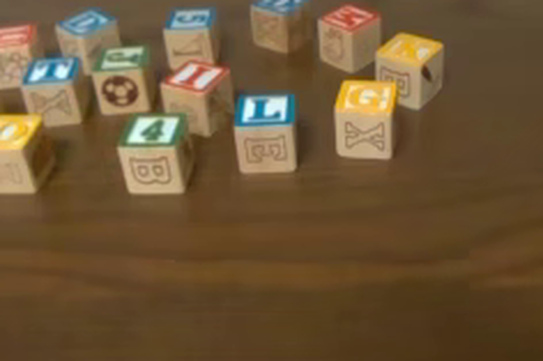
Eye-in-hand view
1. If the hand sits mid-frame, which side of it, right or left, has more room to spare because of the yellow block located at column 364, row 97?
left
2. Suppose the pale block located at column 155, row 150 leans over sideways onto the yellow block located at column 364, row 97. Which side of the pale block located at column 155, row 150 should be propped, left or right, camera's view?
right
